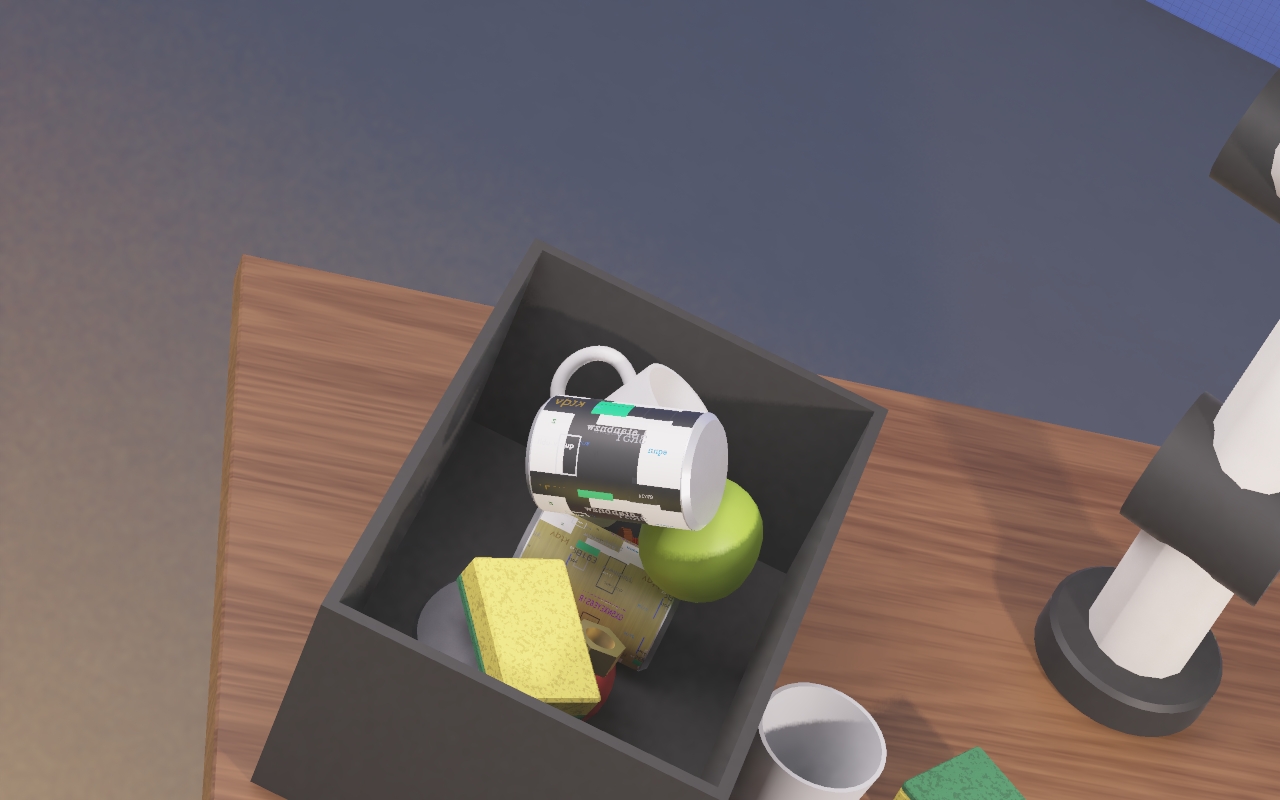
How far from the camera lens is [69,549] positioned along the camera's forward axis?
10.415ft

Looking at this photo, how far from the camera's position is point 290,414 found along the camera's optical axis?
223.6 centimetres

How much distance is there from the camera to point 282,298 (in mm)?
2312

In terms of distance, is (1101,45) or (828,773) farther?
(1101,45)

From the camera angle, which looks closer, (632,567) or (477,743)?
(477,743)

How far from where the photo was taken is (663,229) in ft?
12.46

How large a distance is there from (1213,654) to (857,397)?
348mm

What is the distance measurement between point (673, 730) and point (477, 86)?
1828mm

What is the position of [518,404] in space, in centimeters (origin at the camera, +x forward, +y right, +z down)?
(226.3, -8.3, 0.3)

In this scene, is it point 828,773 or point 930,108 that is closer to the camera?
point 828,773

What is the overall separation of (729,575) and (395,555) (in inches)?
9.33

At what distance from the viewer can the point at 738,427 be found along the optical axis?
7.266ft

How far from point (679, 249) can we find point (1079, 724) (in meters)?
1.58

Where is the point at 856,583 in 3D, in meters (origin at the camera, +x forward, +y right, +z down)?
(2.302, 0.151, 0.128)

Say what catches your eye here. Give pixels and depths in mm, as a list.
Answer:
- can (627,462): 2021 mm

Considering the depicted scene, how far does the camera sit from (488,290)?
11.899 feet

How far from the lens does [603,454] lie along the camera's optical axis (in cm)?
202.7

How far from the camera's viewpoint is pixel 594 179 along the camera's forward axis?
3818mm
